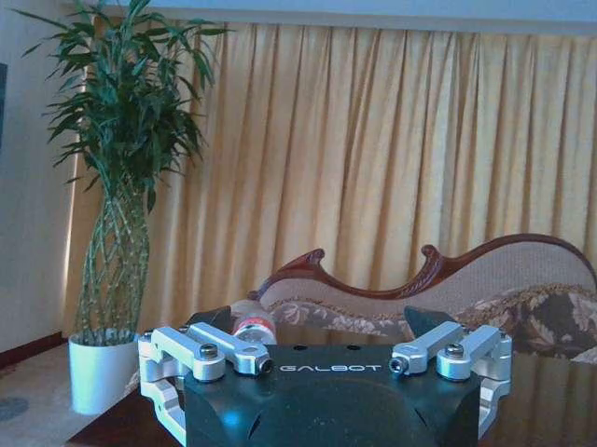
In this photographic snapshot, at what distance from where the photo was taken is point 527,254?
1.761m

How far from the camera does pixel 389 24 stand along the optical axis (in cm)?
232.8

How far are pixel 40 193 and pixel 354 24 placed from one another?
2.280 m

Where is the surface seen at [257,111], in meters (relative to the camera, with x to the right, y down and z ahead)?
(-0.287, -0.788, 2.465)

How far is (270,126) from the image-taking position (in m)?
2.459

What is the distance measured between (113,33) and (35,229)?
1.376 metres

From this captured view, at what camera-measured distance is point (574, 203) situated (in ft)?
7.464

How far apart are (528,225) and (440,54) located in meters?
1.231

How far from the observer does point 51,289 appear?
2.476 meters

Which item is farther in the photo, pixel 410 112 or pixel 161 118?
pixel 410 112

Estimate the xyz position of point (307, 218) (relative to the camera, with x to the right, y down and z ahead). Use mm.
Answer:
(45, -65, 2445)

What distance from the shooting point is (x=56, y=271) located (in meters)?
2.496

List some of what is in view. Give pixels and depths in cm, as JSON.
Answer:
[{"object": "bottle", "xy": [254, 326], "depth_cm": 47.4}]

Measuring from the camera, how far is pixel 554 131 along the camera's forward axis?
2.294 metres

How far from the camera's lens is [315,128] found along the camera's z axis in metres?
2.441

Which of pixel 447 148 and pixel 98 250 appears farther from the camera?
pixel 447 148

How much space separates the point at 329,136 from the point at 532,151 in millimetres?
1290
